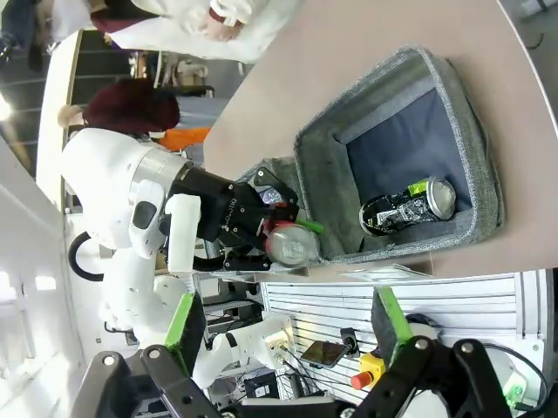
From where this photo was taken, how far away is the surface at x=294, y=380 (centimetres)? 98.9 cm
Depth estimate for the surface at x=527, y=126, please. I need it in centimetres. 25.8 cm
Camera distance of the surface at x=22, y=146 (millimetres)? 4134 mm
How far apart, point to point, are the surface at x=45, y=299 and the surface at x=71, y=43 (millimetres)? 4577 mm
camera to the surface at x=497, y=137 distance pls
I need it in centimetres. 29.6 cm
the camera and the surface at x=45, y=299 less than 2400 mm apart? no
